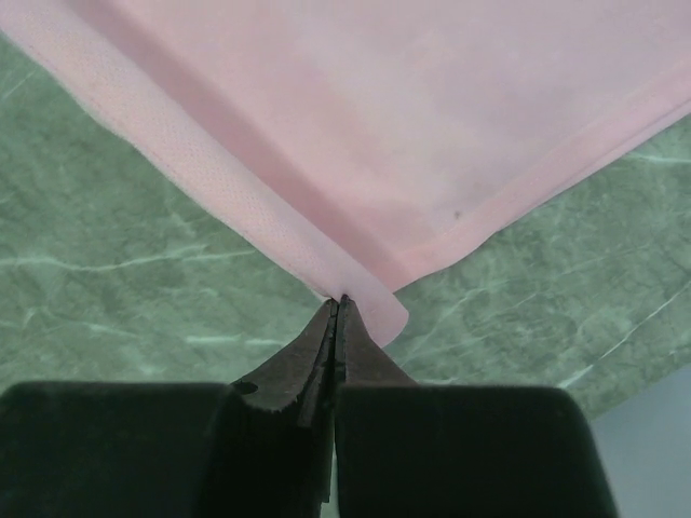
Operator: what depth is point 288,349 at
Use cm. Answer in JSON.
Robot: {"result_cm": 9.8}
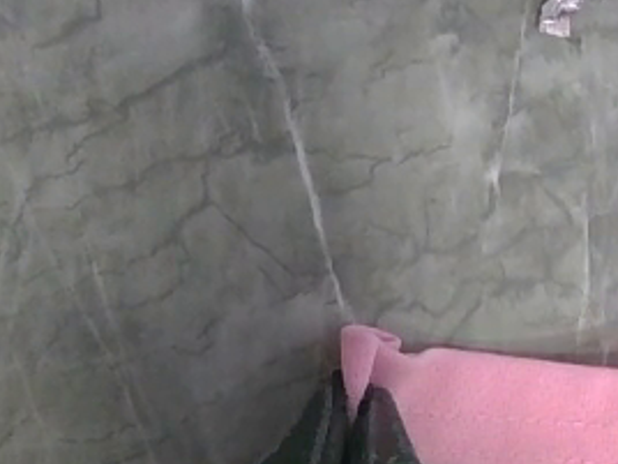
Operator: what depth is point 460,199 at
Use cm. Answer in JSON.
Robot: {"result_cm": 15.8}
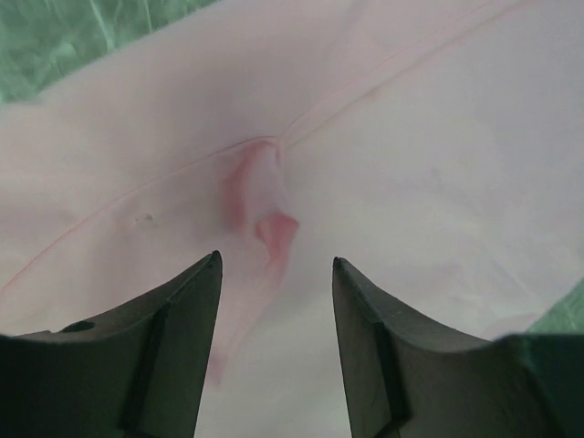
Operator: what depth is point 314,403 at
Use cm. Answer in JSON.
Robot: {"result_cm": 26.4}
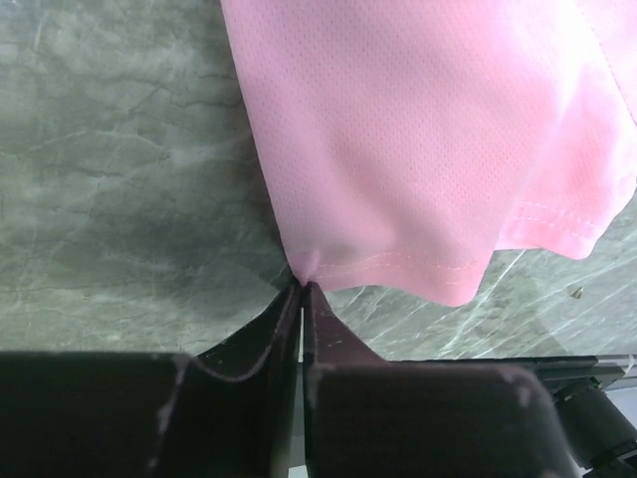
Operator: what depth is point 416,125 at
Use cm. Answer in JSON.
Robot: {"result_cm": 11.0}
